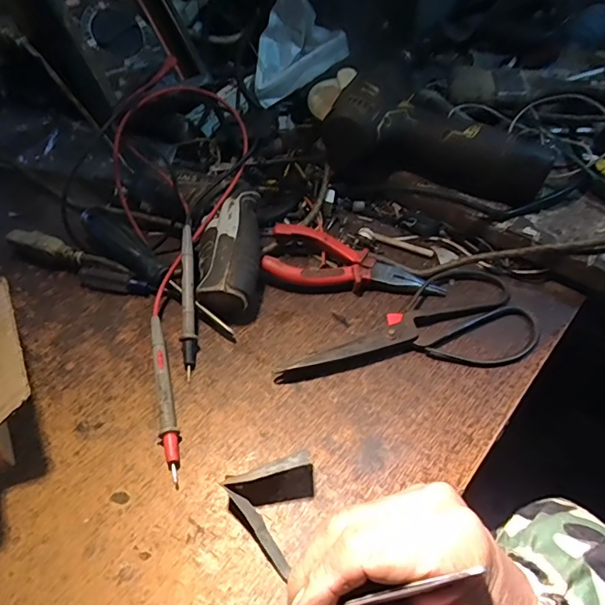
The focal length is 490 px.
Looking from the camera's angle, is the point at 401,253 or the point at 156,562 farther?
the point at 401,253

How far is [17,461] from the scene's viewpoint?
0.300 metres

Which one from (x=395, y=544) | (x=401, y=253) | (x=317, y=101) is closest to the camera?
(x=395, y=544)

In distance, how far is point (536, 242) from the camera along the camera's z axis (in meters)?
0.407

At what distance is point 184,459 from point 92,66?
1.153 ft

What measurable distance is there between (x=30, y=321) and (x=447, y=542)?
327 mm

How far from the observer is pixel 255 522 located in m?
0.277

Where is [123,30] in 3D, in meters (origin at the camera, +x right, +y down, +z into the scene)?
(-0.168, -0.255, 0.459)

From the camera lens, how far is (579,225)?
1.396ft

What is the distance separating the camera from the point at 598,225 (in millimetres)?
425

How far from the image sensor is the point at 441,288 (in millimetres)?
404

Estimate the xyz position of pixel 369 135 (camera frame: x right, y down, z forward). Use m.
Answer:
(0.059, -0.146, 0.427)

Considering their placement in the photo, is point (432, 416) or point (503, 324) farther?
point (503, 324)

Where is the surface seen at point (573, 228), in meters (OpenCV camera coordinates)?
(0.233, -0.064, 0.423)

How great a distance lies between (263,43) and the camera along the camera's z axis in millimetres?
570

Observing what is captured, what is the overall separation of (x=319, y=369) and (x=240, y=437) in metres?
0.072

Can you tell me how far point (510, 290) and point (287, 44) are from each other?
390 mm

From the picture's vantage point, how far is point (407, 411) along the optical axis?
338 mm

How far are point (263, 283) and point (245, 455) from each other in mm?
146

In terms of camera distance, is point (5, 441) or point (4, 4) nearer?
point (5, 441)

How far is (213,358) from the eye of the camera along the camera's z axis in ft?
1.178

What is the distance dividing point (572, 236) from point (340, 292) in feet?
0.659

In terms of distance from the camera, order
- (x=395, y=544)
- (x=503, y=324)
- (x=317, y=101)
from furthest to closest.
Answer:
(x=317, y=101)
(x=503, y=324)
(x=395, y=544)
